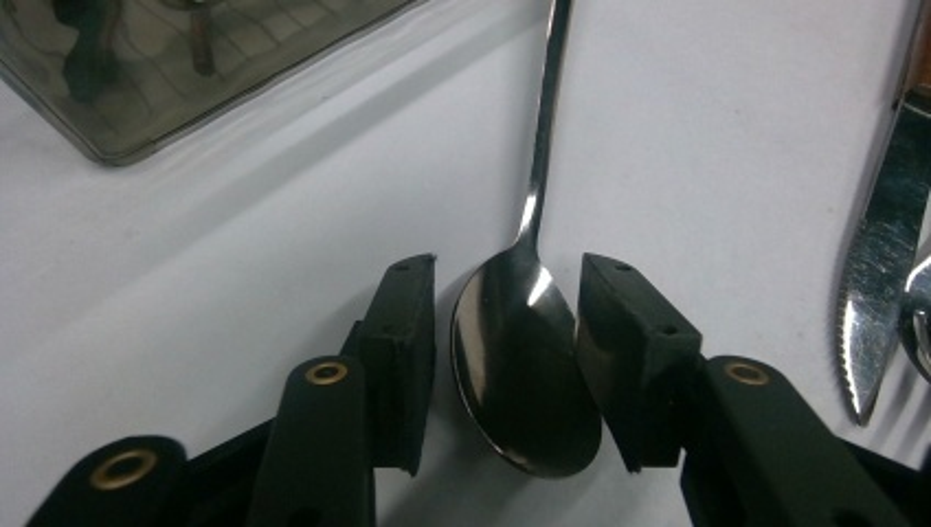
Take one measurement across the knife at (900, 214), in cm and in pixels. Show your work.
Actual span ≈ 1.5 cm
Edge pixels: (865, 207), (921, 219)
Span in pixels = √((921 - 865)² + (219 - 207)²) = 57 px
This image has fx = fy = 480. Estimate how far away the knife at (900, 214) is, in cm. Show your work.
Depth = focal length × actual span / span in pixels = 480 × 1.5 / 57 = 12.6 cm
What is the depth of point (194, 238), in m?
0.120
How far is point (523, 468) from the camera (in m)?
0.091
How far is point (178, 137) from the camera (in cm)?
13.0
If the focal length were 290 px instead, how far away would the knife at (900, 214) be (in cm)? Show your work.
Depth = focal length × actual span / span in pixels = 290 × 1.5 / 57 = 7.6 cm
